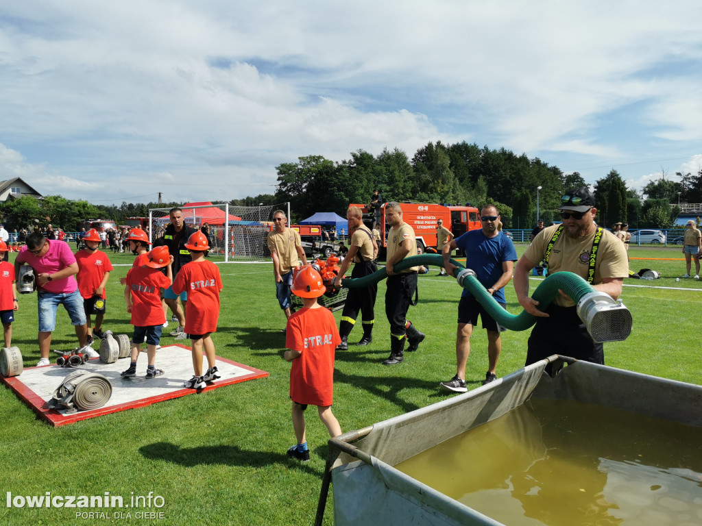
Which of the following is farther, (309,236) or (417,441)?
(309,236)

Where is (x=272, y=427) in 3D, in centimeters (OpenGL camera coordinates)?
(-73, -153, -425)

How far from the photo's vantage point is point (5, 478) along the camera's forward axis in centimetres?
337

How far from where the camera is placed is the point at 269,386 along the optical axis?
530 centimetres

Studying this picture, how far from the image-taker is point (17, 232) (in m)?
56.6

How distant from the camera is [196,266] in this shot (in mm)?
4996

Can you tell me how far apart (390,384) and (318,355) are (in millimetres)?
2207

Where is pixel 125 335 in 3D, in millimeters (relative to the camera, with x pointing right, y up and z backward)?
(-3239, -1037, -6527)

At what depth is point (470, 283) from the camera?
13.7ft

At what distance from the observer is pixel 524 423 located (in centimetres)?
301

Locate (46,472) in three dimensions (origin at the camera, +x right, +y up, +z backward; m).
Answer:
(-2.31, -1.59, -3.45)

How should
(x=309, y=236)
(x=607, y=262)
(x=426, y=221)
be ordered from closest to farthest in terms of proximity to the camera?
(x=607, y=262) < (x=426, y=221) < (x=309, y=236)

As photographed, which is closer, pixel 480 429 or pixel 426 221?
pixel 480 429

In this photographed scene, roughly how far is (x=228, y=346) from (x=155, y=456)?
3513 millimetres

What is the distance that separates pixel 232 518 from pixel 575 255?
10.0 feet

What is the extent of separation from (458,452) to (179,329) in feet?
21.5

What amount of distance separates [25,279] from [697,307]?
12.7m

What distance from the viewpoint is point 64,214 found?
6159cm

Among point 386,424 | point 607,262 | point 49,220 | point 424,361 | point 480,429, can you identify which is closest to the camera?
point 386,424

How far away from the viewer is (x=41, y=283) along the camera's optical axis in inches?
232

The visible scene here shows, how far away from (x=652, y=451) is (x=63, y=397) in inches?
193

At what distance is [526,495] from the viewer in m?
2.30

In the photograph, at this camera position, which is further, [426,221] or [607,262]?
[426,221]
